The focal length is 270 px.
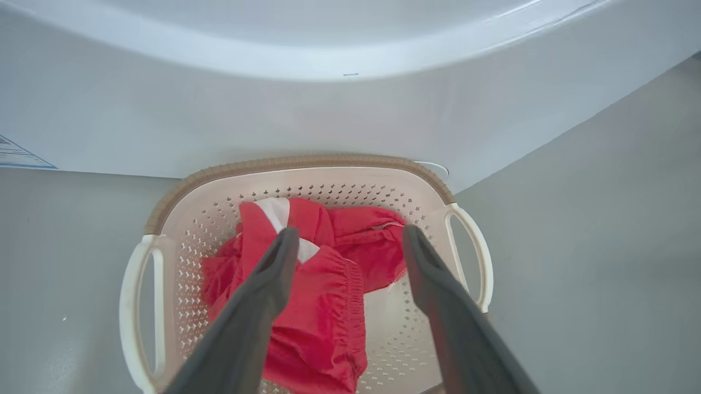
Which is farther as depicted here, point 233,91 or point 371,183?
point 371,183

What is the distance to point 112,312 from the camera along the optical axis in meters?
0.28

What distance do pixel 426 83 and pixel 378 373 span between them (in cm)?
26.1

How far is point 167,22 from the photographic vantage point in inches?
5.89

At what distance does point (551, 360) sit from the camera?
1.366 feet

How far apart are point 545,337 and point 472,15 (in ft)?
1.65

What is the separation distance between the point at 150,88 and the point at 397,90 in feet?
0.56

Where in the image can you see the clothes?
(323, 307)

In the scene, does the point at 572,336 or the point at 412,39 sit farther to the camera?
the point at 572,336

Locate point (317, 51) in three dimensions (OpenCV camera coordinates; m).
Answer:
(-0.021, -0.093, 0.175)

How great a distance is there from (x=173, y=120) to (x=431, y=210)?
0.25m

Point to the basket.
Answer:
(296,163)

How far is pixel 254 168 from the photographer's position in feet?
0.83

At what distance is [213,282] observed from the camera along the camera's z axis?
0.24m

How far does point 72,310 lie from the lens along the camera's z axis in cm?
26.9

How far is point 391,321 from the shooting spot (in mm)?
305

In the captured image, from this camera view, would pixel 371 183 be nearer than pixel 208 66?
No

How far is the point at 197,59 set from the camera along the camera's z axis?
0.548 feet

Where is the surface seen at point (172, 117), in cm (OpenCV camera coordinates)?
(-13.8, -5.8, 20.7)
